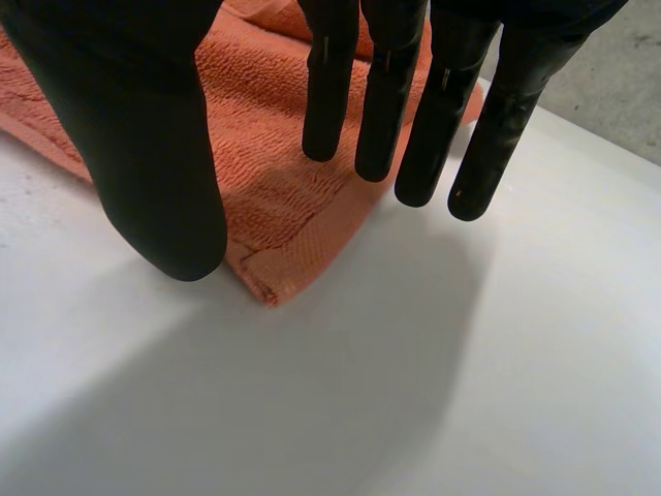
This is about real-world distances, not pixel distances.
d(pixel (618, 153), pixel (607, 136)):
0.07 meters
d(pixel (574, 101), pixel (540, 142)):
0.15 meters
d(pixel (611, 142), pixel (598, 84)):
0.07 meters
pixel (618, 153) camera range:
0.46 meters
